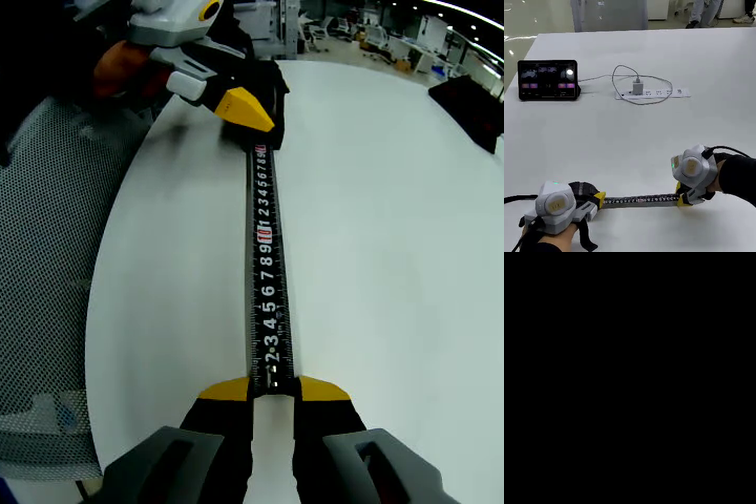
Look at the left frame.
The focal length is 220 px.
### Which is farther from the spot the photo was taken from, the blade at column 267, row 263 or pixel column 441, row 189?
Pixel column 441, row 189

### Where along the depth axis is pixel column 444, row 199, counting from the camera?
15.6 cm

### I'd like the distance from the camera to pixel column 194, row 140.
22.0 cm

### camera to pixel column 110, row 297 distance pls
15.2 cm

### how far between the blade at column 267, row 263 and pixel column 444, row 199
19.4 cm

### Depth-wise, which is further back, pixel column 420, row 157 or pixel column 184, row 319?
Pixel column 420, row 157

